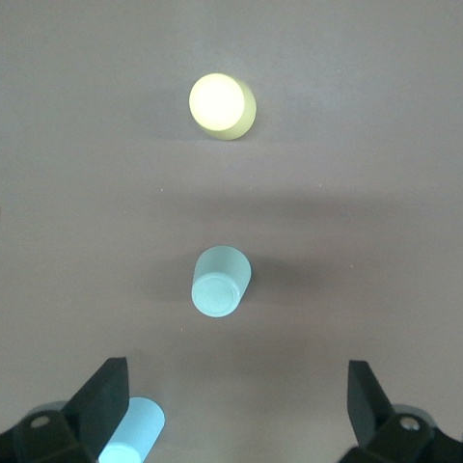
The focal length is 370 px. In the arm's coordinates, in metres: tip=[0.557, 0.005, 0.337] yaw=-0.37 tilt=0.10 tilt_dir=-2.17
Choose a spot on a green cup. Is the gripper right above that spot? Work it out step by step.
Green cup: at (219, 282)
Where the gripper would land: (261, 224)
Gap right in the picture ≈ -0.047 m
Gap up in the picture ≈ -0.051 m
Picture right, in the arm's axes = (cos(yaw), sin(yaw)) = (cos(-0.37), sin(-0.37)) = (0.932, -0.362)
Picture up, in the arm's axes = (-sin(yaw), cos(yaw)) = (0.362, 0.932)
Move = gap right * picture right + gap up * picture up = -0.047 * (0.932, -0.362) + (-0.051) * (0.362, 0.932) = (-0.062, -0.031) m
New position = tip + move = (0.557, 0.005) + (-0.062, -0.031) = (0.495, -0.026) m
Length of the move = sqrt((-0.062)^2 + (-0.031)^2) = 0.069 m
Lined up (within 0.02 m)? 0.069 >= 0.02, so no
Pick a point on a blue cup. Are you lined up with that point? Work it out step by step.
Blue cup: at (134, 428)
Where the gripper would land: (261, 224)
Gap right in the picture ≈ -0.179 m
Gap up in the picture ≈ -0.281 m
Picture right, in the arm's axes = (cos(yaw), sin(yaw)) = (cos(-0.37), sin(-0.37)) = (0.932, -0.362)
Picture up, in the arm's axes = (-sin(yaw), cos(yaw)) = (0.362, 0.932)
Move = gap right * picture right + gap up * picture up = -0.179 * (0.932, -0.362) + (-0.281) * (0.362, 0.932) = (-0.269, -0.197) m
New position = tip + move = (0.557, 0.005) + (-0.269, -0.197) = (0.288, -0.192) m
Length of the move = sqrt((-0.269)^2 + (-0.197)^2) = 0.333 m
Lined up (within 0.02 m)? 0.333 >= 0.02, so no
